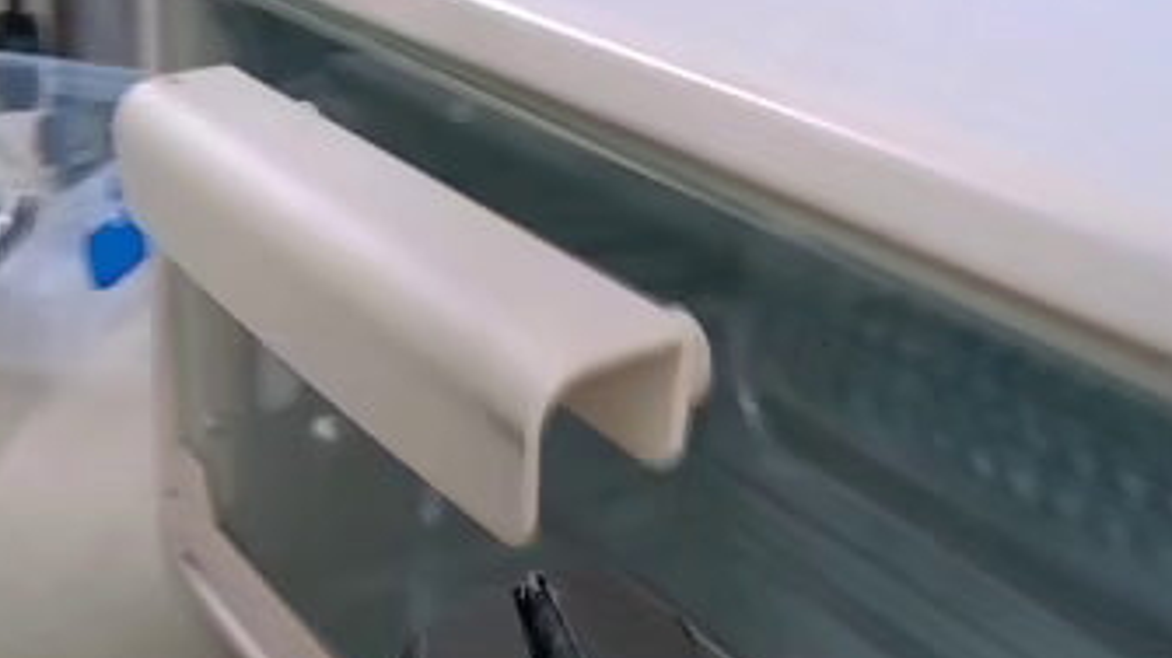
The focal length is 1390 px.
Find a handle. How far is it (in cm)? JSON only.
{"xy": [435, 320], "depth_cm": 17.4}
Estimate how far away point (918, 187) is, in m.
0.159
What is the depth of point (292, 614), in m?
0.330
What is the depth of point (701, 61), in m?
0.186
